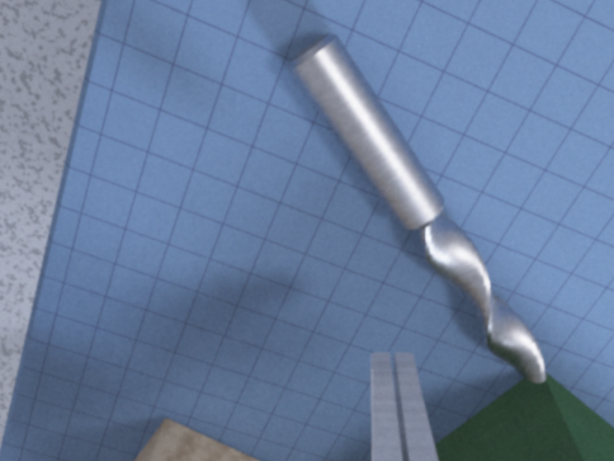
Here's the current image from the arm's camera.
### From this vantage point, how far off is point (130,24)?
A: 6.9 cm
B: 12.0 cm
B: 12.0 cm

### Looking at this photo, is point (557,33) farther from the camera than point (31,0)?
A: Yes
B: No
B: No

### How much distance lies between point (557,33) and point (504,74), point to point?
1.4 cm.

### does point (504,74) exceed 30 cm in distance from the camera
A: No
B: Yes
A: No

